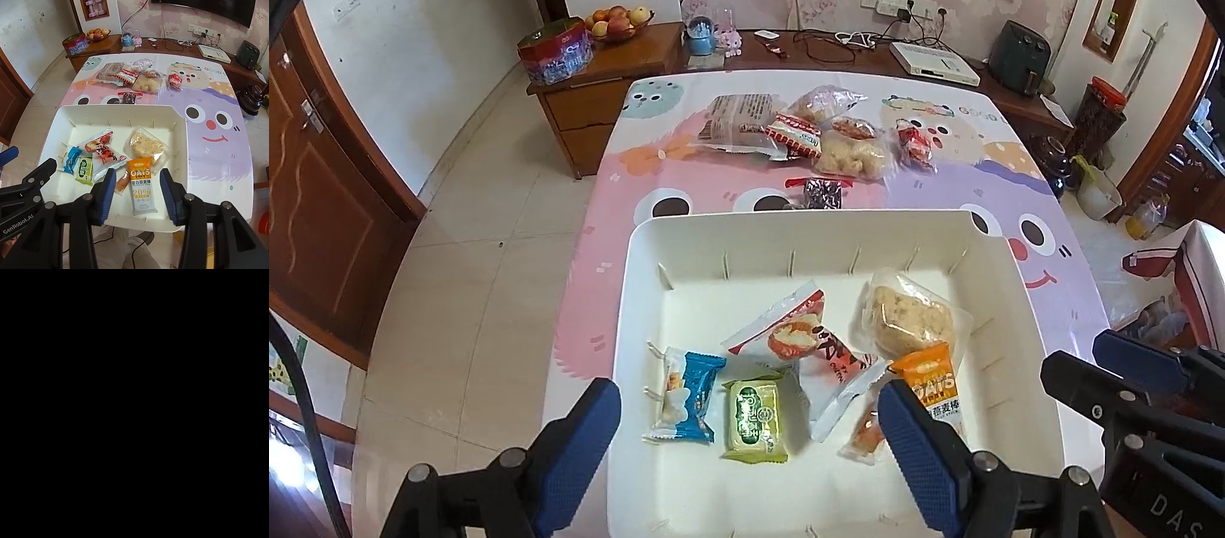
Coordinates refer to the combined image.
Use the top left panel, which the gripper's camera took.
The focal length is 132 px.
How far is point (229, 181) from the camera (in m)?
0.27
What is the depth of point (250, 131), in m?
1.00
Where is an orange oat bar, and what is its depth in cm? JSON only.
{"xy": [142, 183], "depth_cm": 25.6}
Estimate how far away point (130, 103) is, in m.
0.37
